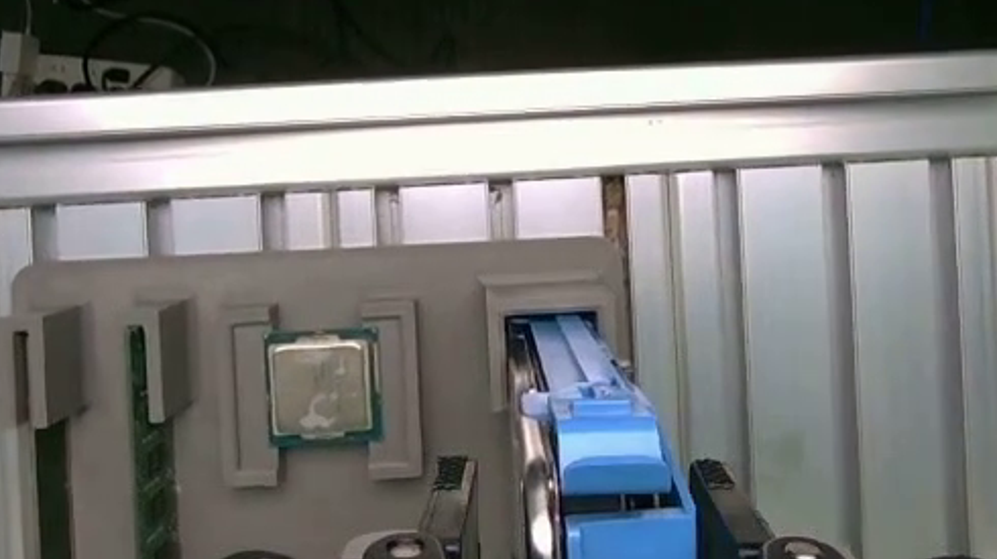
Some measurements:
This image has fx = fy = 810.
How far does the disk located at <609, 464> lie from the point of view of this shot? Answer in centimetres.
Around 13.1 cm.

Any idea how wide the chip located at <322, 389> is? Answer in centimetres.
Maybe 3.7 cm.

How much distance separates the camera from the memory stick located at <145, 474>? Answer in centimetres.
I'd estimate 25.0 cm.

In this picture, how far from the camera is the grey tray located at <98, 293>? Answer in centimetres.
About 27.0 cm from the camera.

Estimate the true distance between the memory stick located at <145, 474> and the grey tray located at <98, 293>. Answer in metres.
About 0.063 m apart.

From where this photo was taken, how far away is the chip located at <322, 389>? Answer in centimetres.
The chip located at <322, 389> sits about 26.1 cm away.

